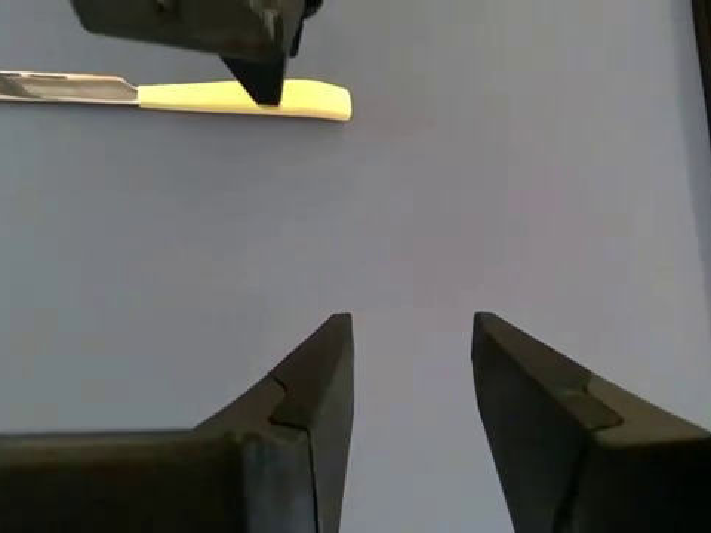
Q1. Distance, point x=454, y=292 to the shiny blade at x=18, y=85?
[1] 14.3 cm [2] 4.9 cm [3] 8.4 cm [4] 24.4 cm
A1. [4] 24.4 cm

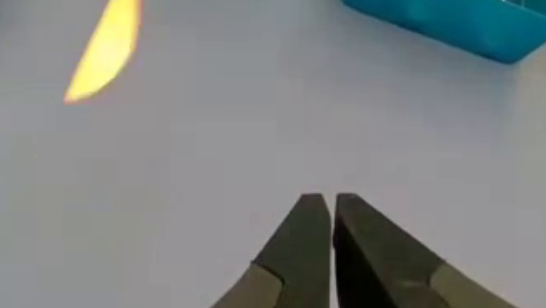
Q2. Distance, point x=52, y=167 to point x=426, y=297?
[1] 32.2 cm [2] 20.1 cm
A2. [1] 32.2 cm

